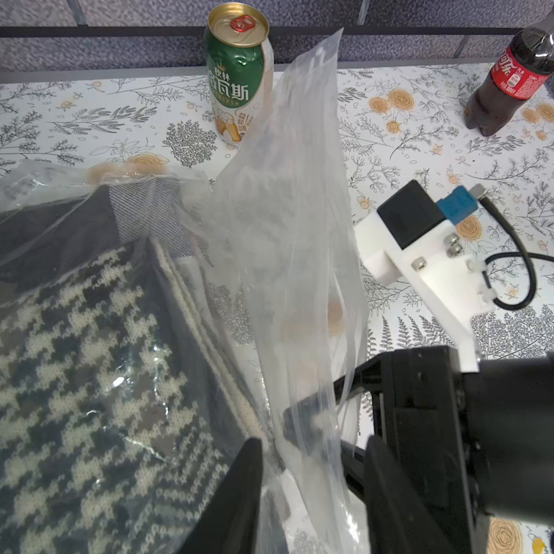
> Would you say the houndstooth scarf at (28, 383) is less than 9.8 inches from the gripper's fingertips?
Yep.
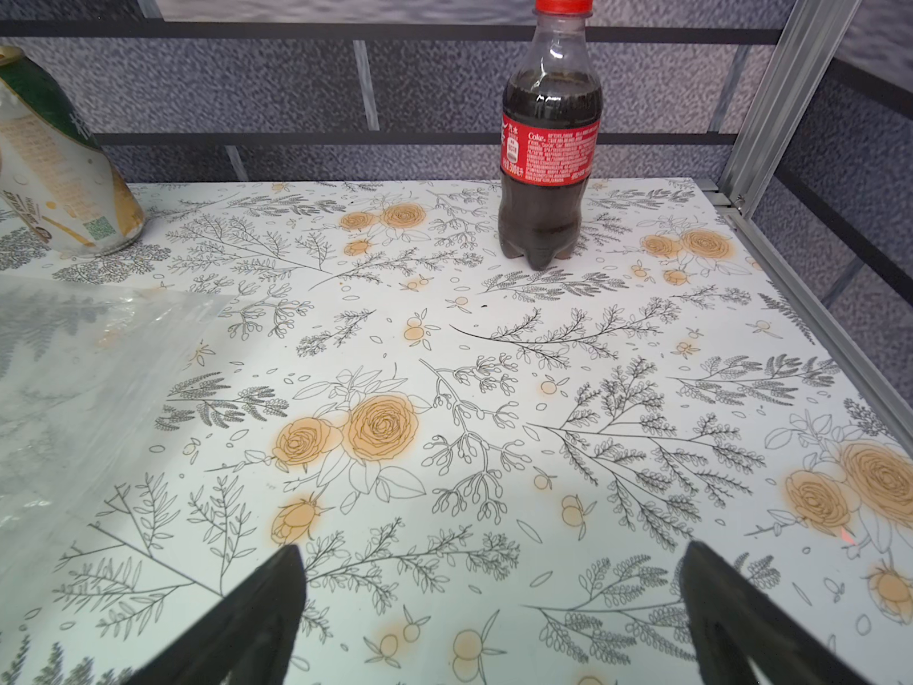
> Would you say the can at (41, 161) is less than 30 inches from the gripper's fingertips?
Yep.
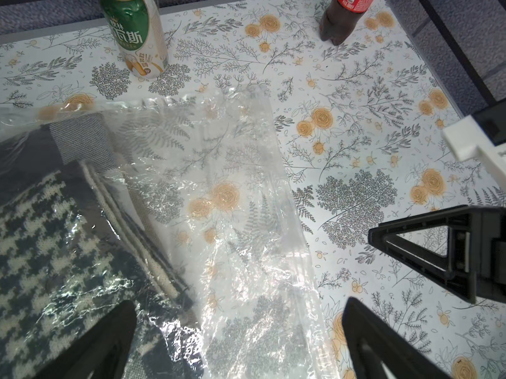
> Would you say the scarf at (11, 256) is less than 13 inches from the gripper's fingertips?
Yep.
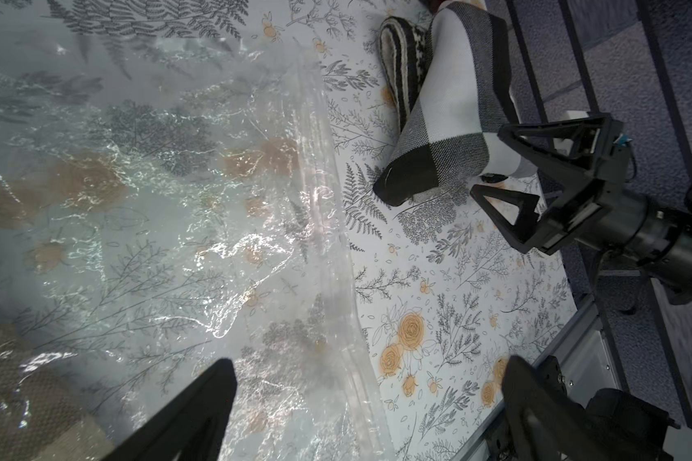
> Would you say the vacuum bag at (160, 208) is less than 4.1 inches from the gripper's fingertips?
Nope.
